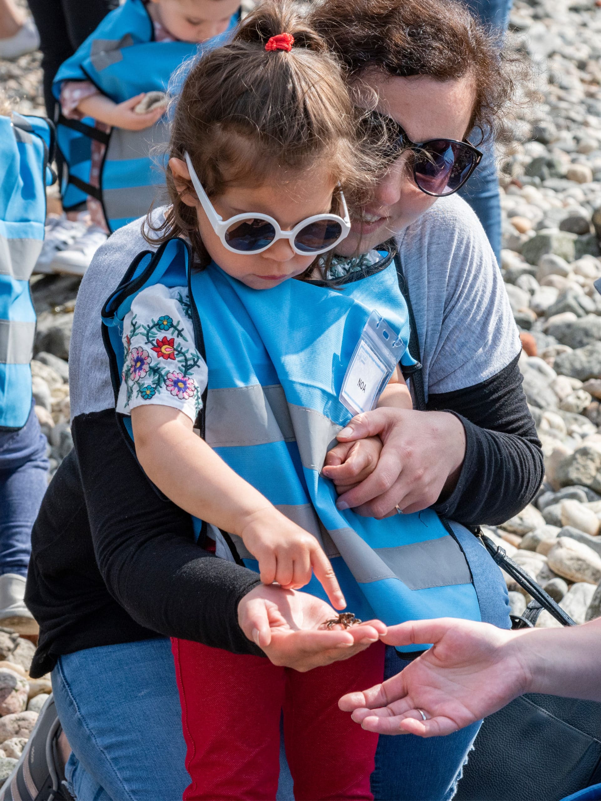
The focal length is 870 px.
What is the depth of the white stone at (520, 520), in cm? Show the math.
Endpoints: (505, 530), (536, 507)
Real span ≈ 14.4 cm
Span in pixels = sqrt((536 - 505)^2 + (530 - 507)^2) = 39 px
Depth = focal length * real span / span in pixels = 870 * 14.4 / 39 = 321.2 cm
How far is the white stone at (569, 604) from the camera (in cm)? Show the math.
Endpoints: (548, 627), (595, 585)
Real span ≈ 20.4 cm
Span in pixels = sqrt((595 - 548)^2 + (627 - 585)^2) = 63 px
Depth = focal length * real span / span in pixels = 870 * 20.4 / 63 = 281.7 cm
